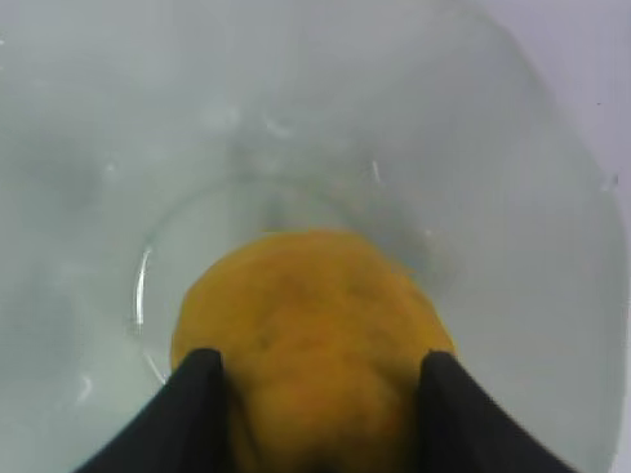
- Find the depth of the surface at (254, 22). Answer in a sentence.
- The depth of the surface at (254, 22) is 22.0 cm.
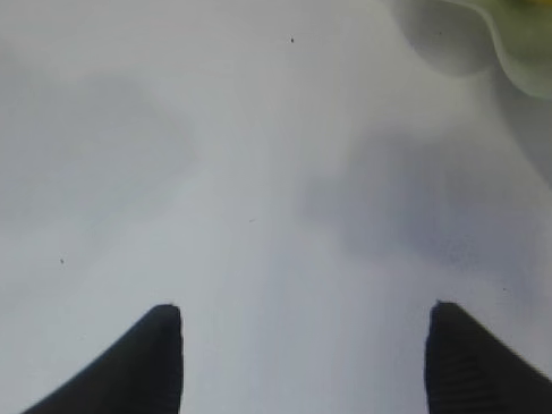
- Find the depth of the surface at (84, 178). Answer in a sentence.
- The depth of the surface at (84, 178) is 25.9 cm.
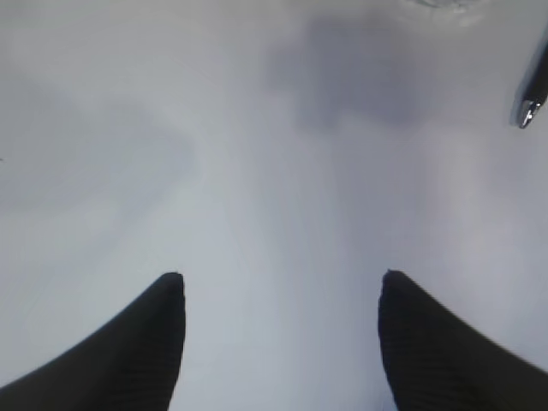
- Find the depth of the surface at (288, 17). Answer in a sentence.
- The depth of the surface at (288, 17) is 25.0 cm.
